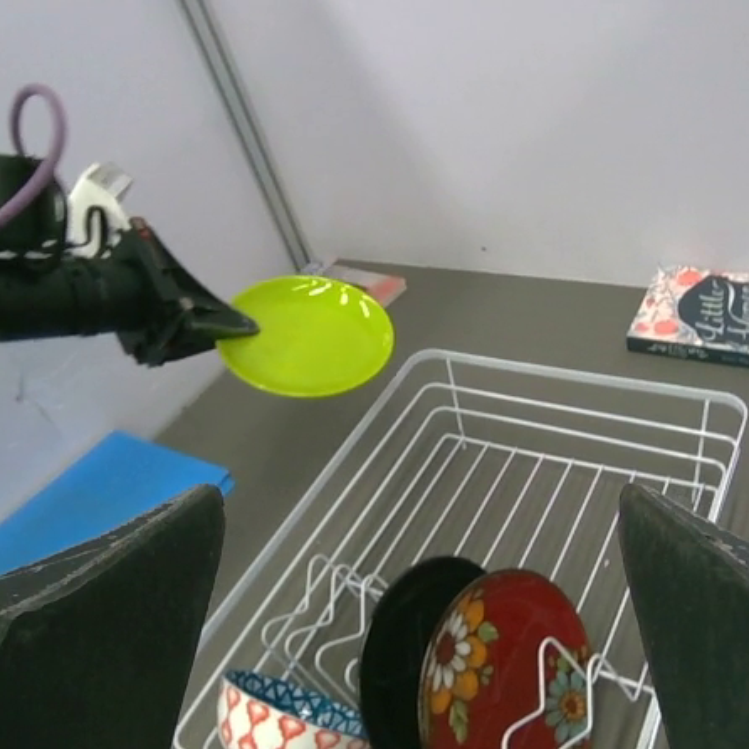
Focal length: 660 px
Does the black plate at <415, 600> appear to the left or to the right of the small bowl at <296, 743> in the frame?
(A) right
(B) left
(A)
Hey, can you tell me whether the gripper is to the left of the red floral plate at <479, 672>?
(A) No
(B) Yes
(B)
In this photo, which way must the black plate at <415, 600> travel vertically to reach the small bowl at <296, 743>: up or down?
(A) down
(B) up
(A)
